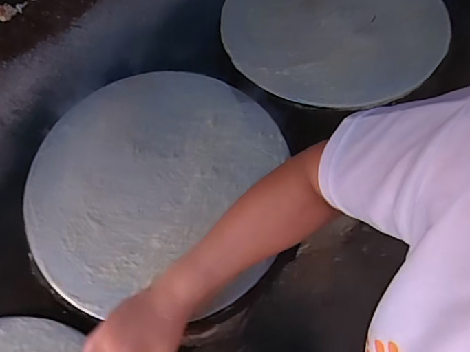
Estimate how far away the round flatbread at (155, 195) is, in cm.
57.4
